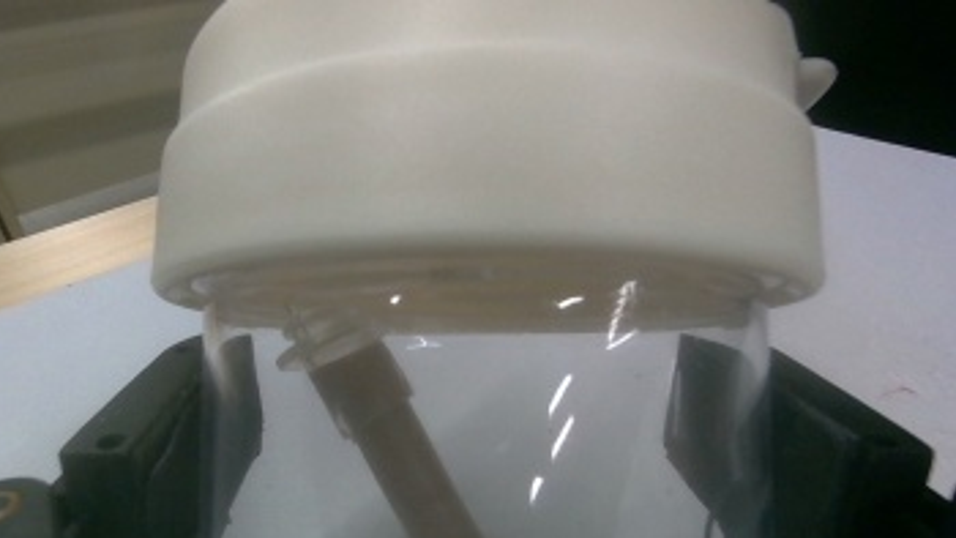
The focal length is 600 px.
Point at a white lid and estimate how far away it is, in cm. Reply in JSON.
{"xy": [482, 151], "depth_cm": 5.5}
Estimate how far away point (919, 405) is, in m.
0.18
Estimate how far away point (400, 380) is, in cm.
6.0
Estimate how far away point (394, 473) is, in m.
0.06
